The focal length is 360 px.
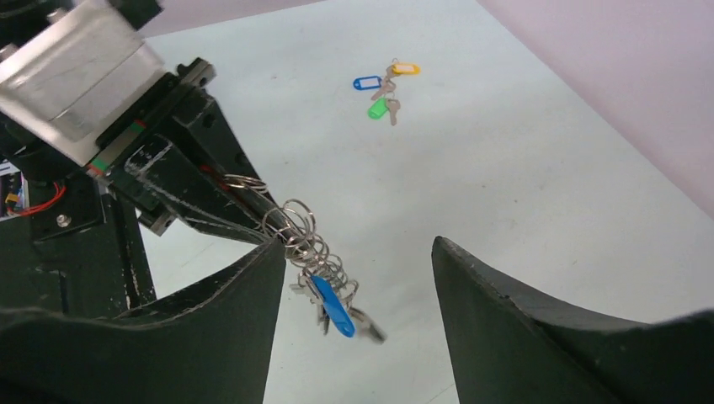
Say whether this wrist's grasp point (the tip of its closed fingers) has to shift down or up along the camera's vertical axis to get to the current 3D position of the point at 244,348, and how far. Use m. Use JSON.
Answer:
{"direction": "down", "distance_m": 0.022}

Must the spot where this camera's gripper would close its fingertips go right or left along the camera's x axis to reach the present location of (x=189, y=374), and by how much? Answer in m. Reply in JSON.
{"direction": "left", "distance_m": 0.031}

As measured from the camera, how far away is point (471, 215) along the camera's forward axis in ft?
1.570

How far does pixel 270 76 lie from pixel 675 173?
0.638 meters

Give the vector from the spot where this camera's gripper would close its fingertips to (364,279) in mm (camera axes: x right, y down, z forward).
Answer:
(6, 72, 272)

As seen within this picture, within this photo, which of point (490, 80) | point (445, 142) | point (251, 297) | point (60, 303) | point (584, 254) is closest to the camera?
point (251, 297)

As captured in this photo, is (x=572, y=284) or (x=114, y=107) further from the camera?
(x=572, y=284)

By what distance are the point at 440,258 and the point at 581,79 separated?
2.102 ft

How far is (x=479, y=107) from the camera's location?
0.585 metres

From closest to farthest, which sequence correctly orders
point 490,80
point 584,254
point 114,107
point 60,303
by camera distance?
point 114,107 < point 60,303 < point 584,254 < point 490,80

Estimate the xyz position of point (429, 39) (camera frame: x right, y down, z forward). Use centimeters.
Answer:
(12.9, -30.1, 66.3)

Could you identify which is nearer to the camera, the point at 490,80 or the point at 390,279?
the point at 390,279

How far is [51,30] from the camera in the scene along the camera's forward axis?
0.358ft

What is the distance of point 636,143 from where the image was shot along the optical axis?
56.9 cm

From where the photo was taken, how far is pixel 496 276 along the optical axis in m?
0.100

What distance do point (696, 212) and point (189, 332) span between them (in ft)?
2.227

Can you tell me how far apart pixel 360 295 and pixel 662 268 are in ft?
1.285

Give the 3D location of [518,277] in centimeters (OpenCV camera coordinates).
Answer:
(19.3, 9.0, 43.9)

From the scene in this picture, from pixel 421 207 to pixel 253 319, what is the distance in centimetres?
39.2

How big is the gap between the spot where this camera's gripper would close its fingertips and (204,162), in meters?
0.101

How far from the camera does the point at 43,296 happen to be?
1.236ft

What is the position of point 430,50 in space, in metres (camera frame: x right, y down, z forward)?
(0.127, -0.274, 0.648)

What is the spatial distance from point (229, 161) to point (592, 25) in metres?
0.632

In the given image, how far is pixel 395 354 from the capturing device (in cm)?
38.2

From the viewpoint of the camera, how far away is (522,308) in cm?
7.7

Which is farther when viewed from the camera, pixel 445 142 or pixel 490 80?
pixel 490 80

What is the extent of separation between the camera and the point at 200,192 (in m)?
0.192
